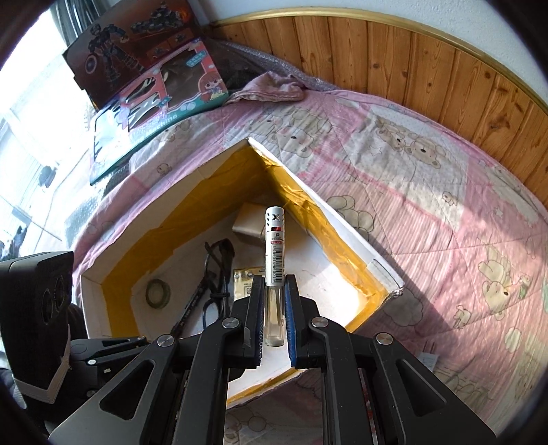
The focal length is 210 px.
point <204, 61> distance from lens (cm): 41.9
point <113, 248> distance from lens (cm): 21.7
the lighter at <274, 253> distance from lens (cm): 11.6
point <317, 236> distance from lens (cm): 25.3
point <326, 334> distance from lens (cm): 7.1
